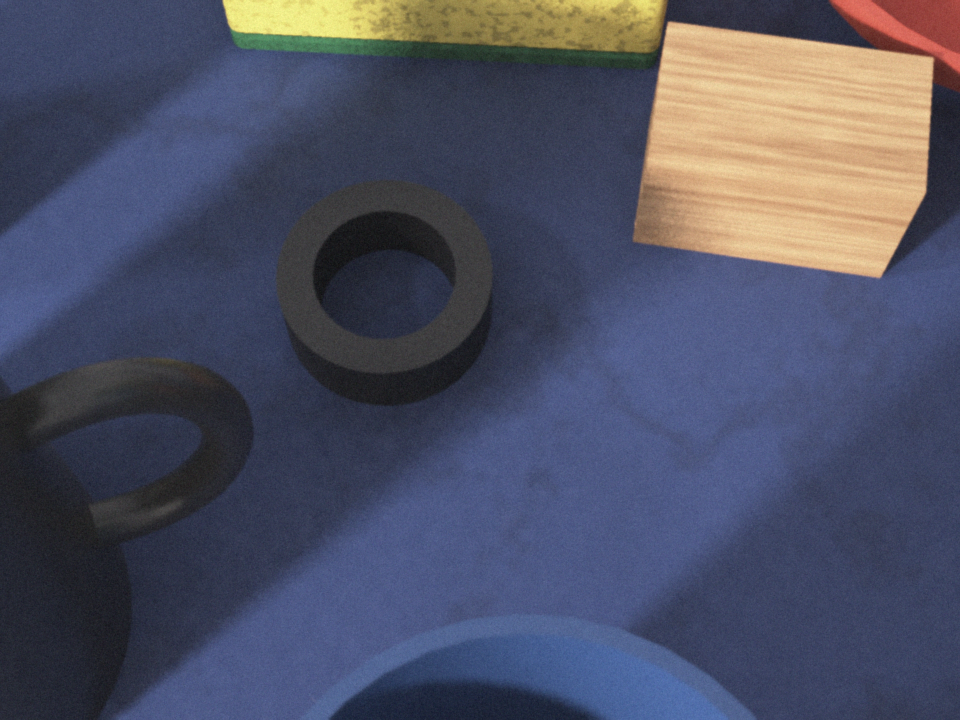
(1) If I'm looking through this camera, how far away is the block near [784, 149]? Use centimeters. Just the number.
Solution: 32.5
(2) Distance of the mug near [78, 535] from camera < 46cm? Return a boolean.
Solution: True
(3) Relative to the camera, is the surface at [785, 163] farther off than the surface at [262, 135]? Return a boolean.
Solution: False
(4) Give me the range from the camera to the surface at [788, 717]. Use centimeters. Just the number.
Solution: 31.6
